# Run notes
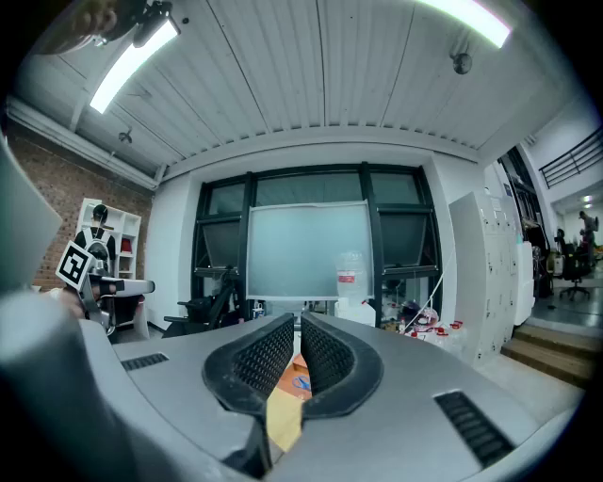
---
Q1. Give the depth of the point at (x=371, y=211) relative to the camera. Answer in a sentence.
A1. In camera coordinates, the point at (x=371, y=211) has a depth of 1.6 meters.

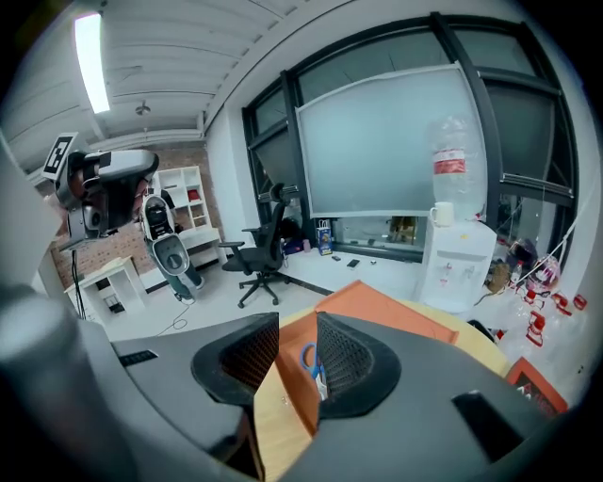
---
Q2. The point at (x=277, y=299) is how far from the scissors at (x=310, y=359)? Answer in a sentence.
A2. Going straight from the scissors at (x=310, y=359) to the point at (x=277, y=299) covers 1.2 meters.

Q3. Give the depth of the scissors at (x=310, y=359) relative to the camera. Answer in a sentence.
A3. The scissors at (x=310, y=359) has a depth from the camera of 0.2 meters.

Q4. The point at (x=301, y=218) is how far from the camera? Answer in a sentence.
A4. The depth of the point at (x=301, y=218) is 1.8 meters.

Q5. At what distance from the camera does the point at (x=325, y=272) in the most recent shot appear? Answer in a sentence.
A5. The point at (x=325, y=272) in the most recent shot appears at a camera distance of 1.3 meters.

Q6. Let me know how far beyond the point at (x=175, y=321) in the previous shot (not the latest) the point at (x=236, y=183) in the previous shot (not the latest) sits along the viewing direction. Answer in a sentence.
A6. The camera's distance to the point at (x=236, y=183) in the previous shot (not the latest) is greater than its distance to the point at (x=175, y=321) in the previous shot (not the latest) by 1.2 meters.

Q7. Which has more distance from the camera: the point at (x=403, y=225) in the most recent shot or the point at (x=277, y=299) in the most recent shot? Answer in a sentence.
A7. Between the point at (x=277, y=299) in the most recent shot and the point at (x=403, y=225) in the most recent shot, the object deeper in the scene is the point at (x=277, y=299) in the most recent shot.

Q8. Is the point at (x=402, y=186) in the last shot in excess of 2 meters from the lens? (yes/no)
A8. no

